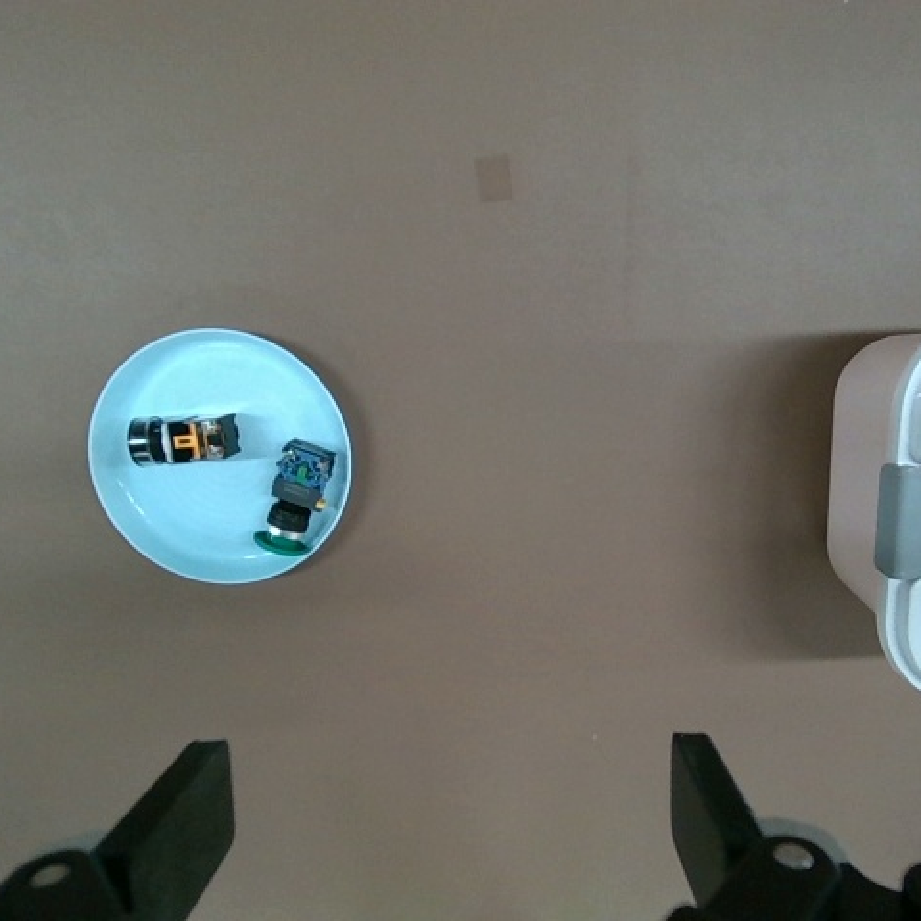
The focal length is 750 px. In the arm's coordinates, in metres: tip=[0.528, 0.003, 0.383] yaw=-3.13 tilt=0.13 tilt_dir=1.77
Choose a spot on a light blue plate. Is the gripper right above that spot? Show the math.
Light blue plate: at (192, 517)
Where the gripper would land: (475, 439)
Gap right in the image ≈ -0.213 m
Gap up in the image ≈ -0.054 m
Image right, in the arm's axes = (cos(yaw), sin(yaw)) = (cos(-3.13), sin(-3.13)) = (-1.000, -0.012)
Image up, in the arm's axes = (-sin(yaw), cos(yaw)) = (0.012, -1.000)
Move = gap right × image right + gap up × image up = -0.213 × (-1.000, -0.012) + (-0.054) × (0.012, -1.000) = (0.212, 0.057) m
New position = tip + move = (0.528, 0.003) + (0.212, 0.057) = (0.740, 0.060) m
Distance to move = √(0.212² + 0.057²) = 0.220 m
Lined up (within 0.02 m)? 0.220 ≥ 0.02, so no
